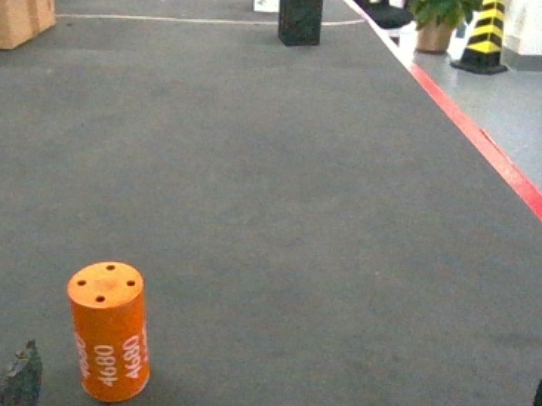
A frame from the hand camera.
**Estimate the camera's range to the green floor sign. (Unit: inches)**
no green floor sign visible

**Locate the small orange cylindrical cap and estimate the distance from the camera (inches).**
(111, 332), 13.4 in

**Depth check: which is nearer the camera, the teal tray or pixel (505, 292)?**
no teal tray visible

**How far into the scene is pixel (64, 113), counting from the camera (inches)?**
33.3 in

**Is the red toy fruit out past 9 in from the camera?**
not visible

